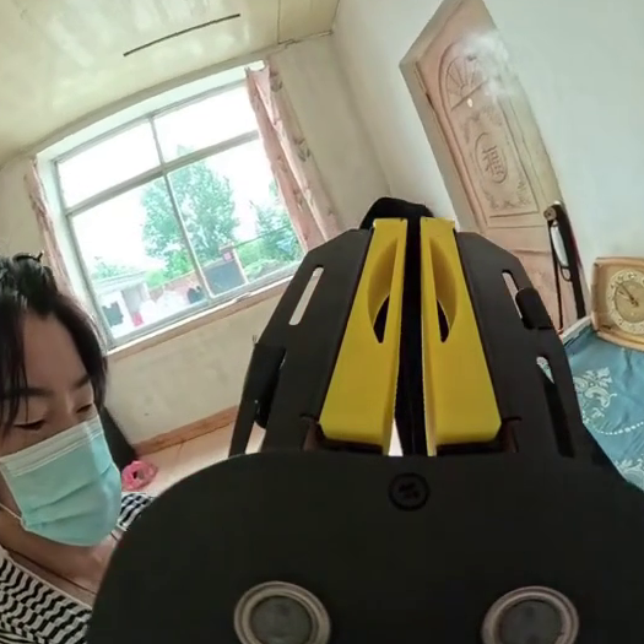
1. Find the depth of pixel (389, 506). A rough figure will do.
approximately 5 cm
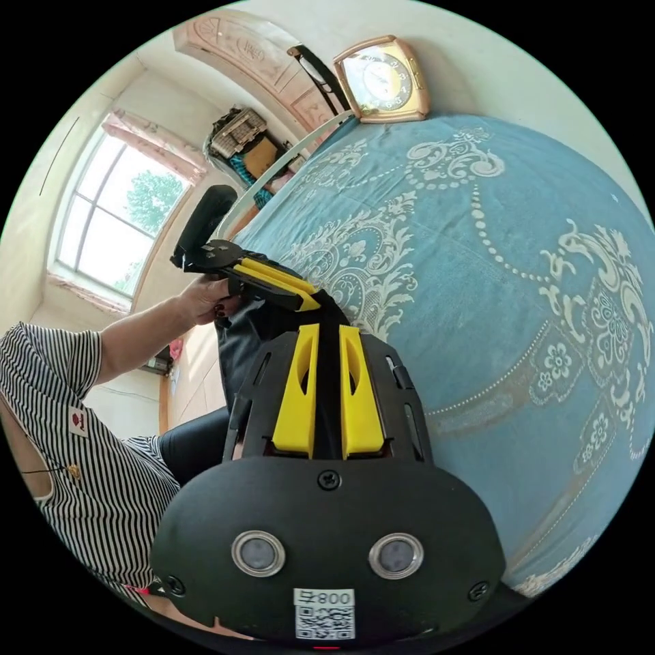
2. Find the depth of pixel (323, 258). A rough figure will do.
approximately 32 cm
